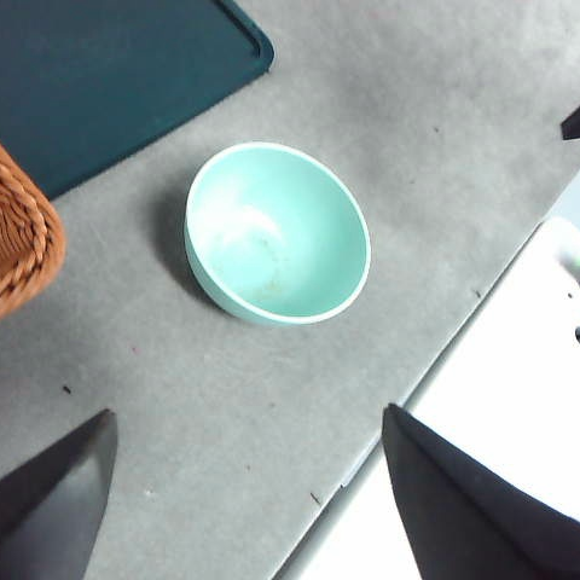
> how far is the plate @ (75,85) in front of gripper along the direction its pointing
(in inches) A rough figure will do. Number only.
11
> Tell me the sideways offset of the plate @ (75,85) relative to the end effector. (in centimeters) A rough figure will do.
left 12
